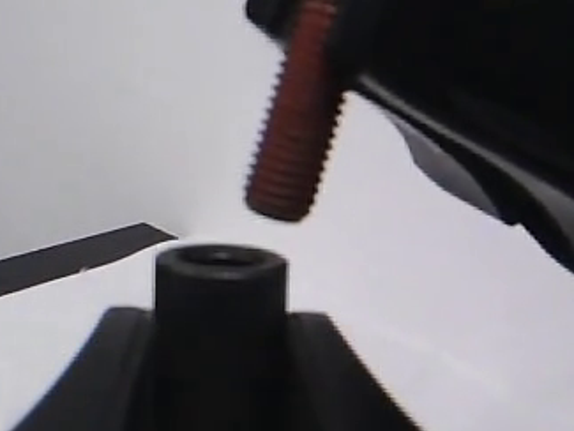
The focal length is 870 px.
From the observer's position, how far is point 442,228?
0.794 metres

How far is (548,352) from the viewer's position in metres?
0.769

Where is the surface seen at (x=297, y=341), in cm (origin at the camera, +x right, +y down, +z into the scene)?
(0.1, 1.5, 10.7)

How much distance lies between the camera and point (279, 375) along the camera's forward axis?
0.363ft

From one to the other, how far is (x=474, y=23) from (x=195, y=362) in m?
0.052

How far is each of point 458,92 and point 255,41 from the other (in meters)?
0.759

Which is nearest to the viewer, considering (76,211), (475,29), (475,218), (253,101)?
(475,29)

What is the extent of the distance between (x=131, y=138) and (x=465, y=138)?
85.7 cm

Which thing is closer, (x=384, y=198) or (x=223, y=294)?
(x=223, y=294)

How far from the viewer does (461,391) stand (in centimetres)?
74.2

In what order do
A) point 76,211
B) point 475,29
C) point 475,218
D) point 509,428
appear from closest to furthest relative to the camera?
point 475,29 < point 509,428 < point 475,218 < point 76,211

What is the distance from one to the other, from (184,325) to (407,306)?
2.401 feet

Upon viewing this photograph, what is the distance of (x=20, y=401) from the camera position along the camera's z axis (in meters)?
0.575

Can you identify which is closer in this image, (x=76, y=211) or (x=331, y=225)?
(x=331, y=225)

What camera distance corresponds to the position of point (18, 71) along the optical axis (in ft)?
3.307

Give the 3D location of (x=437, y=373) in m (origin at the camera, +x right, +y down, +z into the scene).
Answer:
(0.123, 0.130, 0.759)

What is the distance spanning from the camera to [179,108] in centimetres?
90.5

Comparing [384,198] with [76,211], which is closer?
[384,198]

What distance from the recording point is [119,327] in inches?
4.25

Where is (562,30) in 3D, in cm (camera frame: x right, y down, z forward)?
(3.4, -2.3, 11.1)

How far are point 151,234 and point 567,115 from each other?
82.1cm

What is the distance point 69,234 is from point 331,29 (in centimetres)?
95.2

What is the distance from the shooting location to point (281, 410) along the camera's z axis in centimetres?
11.0
